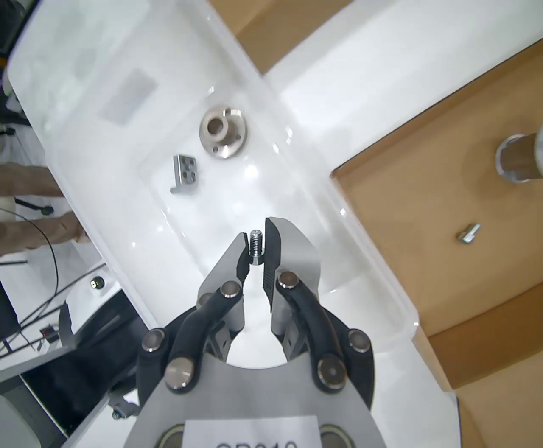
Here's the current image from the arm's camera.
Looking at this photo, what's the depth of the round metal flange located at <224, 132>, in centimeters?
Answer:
22.8cm
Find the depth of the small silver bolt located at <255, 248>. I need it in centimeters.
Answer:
11.7cm
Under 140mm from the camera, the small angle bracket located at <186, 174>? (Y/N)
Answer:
N
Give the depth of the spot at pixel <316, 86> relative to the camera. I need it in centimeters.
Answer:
20.7cm
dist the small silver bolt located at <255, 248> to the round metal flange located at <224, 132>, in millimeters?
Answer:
167mm
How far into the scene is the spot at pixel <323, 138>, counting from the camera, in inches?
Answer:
8.5in
